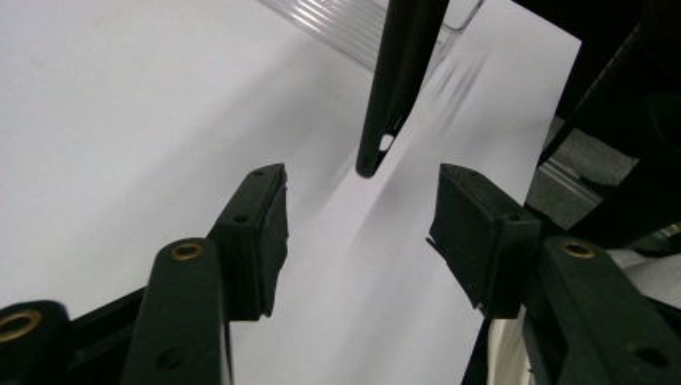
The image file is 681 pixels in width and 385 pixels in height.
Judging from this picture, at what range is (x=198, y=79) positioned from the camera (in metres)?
0.270

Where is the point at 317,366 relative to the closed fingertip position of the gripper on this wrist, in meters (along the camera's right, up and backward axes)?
(-0.023, -0.097, -0.086)

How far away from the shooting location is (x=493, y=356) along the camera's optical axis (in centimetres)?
25.7

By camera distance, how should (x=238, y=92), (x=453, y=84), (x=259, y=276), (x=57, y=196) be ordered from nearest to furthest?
(x=259, y=276) < (x=57, y=196) < (x=238, y=92) < (x=453, y=84)

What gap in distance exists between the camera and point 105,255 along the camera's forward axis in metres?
0.197

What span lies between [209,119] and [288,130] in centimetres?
5.8

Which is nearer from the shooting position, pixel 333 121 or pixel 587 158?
pixel 333 121

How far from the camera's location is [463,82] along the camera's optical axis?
1.135 feet

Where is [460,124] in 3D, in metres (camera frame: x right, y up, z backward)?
(0.109, 0.063, -0.318)

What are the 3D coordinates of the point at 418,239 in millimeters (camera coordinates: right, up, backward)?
(56, -34, -252)

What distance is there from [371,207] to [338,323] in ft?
0.277

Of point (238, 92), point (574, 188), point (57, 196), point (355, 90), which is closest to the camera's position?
point (57, 196)

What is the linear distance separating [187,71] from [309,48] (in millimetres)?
108

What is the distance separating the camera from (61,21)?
26.4 centimetres

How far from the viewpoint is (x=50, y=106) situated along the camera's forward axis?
9.07 inches

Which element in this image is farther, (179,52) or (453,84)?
(453,84)

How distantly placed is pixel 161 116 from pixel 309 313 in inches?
6.76

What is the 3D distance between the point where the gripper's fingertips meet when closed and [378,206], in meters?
0.147

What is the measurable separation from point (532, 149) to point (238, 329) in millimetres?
295

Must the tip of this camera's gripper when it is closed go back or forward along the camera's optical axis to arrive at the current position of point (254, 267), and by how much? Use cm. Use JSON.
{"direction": "back", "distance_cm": 3.5}

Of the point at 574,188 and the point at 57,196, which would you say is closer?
the point at 57,196

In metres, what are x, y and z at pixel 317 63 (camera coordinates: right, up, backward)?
(-0.021, 0.115, -0.309)

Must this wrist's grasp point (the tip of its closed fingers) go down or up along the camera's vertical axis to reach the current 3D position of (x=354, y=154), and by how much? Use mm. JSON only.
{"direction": "up", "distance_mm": 32}

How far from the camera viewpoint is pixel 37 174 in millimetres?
208

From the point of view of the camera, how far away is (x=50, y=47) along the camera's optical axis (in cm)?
25.1

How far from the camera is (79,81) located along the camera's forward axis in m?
0.244

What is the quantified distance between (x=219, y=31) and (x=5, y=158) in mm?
178
